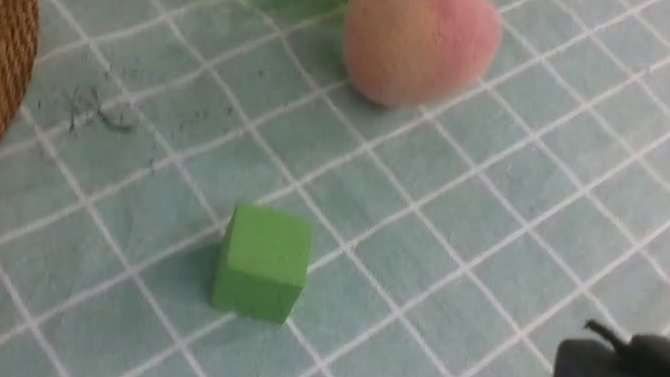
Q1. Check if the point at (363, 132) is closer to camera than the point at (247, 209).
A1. nope

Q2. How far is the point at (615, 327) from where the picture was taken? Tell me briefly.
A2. The scene depth at the point at (615, 327) is 46.9cm.

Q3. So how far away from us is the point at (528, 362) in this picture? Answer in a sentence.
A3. Seen from the camera, the point at (528, 362) lies at a depth of 43.9cm.

